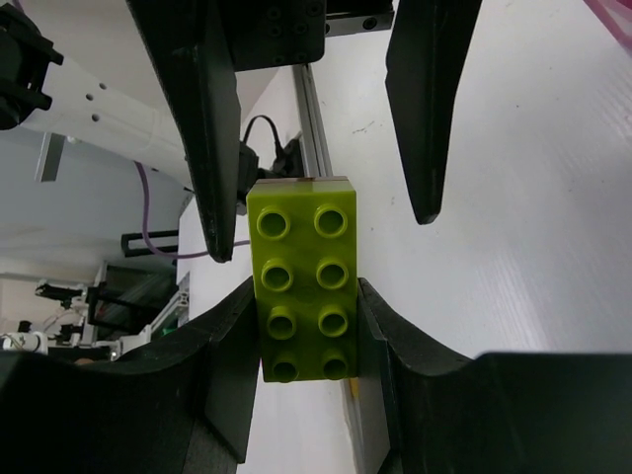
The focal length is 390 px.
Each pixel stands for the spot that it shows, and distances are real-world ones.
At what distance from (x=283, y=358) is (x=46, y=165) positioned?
0.982 meters

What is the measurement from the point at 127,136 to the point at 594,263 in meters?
0.435

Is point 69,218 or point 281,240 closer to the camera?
point 281,240

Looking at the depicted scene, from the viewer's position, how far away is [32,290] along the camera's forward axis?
2754mm

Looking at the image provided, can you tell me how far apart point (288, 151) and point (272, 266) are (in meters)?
0.529

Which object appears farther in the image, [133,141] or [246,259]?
[246,259]

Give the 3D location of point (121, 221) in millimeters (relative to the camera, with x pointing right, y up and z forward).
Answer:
(-1397, 86, 2652)

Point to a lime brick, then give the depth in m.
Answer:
(301, 297), 0.121 m

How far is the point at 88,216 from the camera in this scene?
2.551 meters

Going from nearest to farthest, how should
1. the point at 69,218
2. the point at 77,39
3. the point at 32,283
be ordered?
the point at 77,39
the point at 69,218
the point at 32,283

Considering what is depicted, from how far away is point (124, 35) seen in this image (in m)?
0.617

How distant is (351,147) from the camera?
0.510m

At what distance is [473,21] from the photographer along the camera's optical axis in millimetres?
112

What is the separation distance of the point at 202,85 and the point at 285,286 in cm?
6.2

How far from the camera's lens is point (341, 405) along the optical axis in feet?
1.381

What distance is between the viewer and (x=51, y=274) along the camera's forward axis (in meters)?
2.815

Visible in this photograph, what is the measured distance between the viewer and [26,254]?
8.591 feet

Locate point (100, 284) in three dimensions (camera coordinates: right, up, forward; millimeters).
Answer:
(-1419, -320, 2430)
